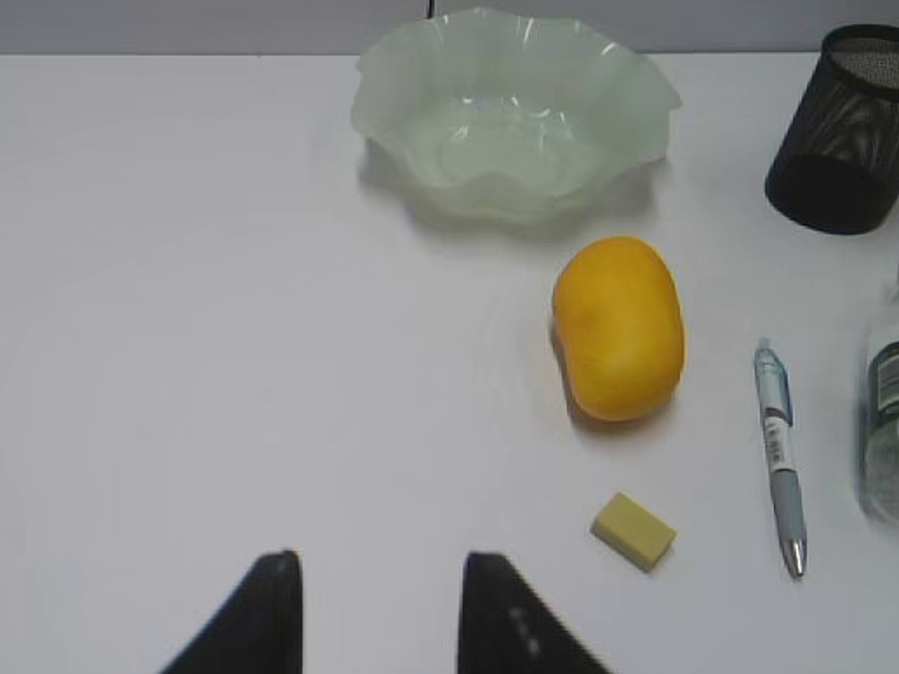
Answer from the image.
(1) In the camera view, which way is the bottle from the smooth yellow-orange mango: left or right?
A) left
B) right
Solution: B
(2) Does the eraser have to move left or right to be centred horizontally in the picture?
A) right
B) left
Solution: B
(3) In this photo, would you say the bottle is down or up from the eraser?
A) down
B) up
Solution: B
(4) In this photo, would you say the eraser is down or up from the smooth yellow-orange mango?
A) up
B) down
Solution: B
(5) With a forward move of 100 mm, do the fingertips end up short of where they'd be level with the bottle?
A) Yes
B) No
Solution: A
